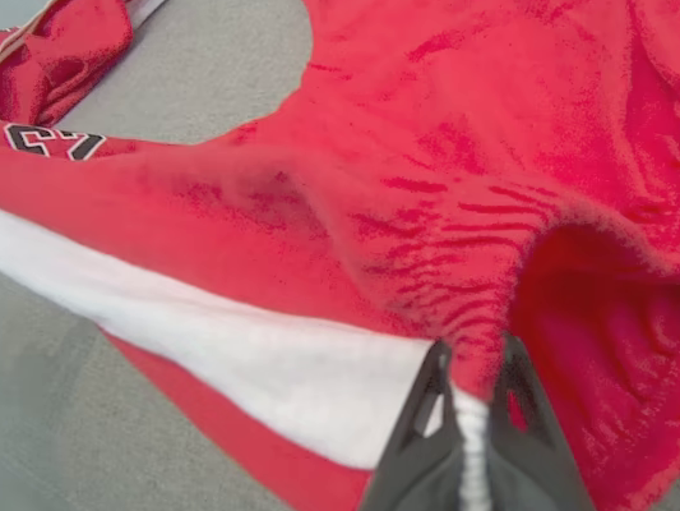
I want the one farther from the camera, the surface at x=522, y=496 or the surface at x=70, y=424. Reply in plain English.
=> The surface at x=70, y=424, by depth.
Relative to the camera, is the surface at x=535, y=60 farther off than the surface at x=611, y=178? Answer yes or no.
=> yes
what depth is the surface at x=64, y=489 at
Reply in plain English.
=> It's about 305mm away.
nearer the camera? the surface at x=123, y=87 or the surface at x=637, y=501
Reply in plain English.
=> That would be the surface at x=637, y=501.
